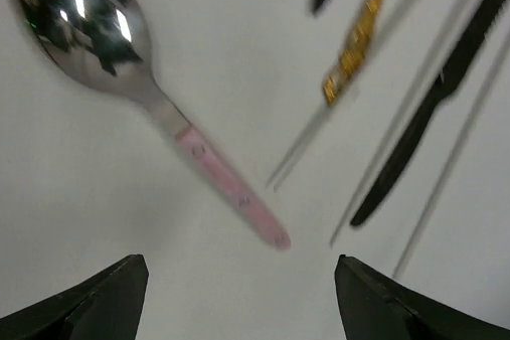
The TCP must translate sideways to align with the pink-handled silver spoon at (83, 13), by 0.06 m left.
Measured at the fingertips, my distance to the long black knife at (455, 69) is 0.17 m.
Looking down the gripper's axis, the fingertips are behind the pink-handled silver spoon at (83, 13) by 0.07 m.
